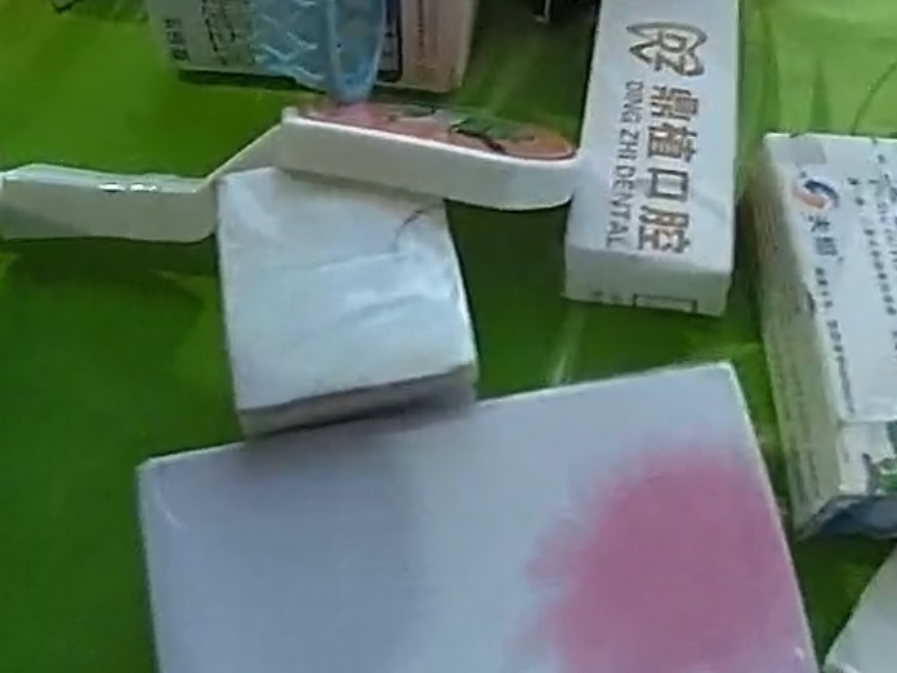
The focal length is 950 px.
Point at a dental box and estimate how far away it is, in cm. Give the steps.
Location: (655, 149)
Edges: (581, 135), (737, 152)
Span in pixels = √((737 - 581)² + (152 - 135)²) = 157 px
Real span ≈ 3.0 cm
Distance = focal length · real span / span in pixels = 950 · 3.0 / 157 = 18.2 cm
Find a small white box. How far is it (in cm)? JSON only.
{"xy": [340, 303], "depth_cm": 12.6}
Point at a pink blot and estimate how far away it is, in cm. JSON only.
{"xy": [675, 589], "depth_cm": 12.4}
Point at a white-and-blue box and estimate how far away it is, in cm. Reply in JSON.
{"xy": [877, 334], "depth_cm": 14.9}
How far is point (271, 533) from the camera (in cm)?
12.4
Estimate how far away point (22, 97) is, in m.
0.189
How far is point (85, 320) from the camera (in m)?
0.171
